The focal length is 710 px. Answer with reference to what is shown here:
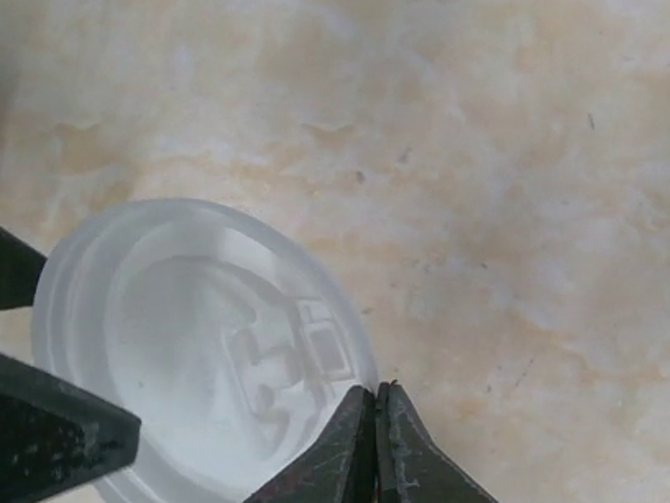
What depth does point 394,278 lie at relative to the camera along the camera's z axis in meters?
0.362

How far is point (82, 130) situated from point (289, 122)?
0.126 m

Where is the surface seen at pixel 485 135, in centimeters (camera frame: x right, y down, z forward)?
(7.4, -5.7, 34.8)

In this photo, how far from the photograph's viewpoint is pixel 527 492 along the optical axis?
338 mm

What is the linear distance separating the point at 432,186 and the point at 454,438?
12.7 cm

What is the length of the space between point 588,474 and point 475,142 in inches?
6.75

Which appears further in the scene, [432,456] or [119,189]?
[119,189]

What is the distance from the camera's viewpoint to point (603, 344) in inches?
12.92

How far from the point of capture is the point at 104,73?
16.45 inches

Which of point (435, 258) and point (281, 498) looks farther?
point (435, 258)

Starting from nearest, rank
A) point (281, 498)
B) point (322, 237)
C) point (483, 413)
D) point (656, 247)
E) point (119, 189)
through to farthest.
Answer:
point (281, 498)
point (656, 247)
point (483, 413)
point (322, 237)
point (119, 189)

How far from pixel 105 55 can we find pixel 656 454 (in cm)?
36.1

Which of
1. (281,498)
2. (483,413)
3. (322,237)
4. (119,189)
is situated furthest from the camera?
(119,189)

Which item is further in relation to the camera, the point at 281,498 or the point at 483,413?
the point at 483,413

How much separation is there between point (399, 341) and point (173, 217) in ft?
0.700

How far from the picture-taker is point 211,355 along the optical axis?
6.74 inches

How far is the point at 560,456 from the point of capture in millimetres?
333

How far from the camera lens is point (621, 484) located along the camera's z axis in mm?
324

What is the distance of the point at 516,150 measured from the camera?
34.3 cm

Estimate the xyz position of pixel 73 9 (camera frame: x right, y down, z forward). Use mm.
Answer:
(-147, -137, 425)

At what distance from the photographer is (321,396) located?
16.1cm

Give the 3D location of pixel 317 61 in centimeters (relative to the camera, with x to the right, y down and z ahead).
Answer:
(-0.8, -9.8, 37.7)

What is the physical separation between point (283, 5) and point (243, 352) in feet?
0.867
